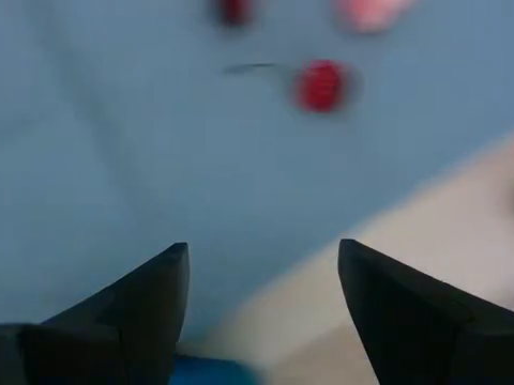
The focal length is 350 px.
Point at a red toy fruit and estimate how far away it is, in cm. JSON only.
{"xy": [323, 76], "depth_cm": 16.5}
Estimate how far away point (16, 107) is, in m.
0.156
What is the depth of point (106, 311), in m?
0.063
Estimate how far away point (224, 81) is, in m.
0.165
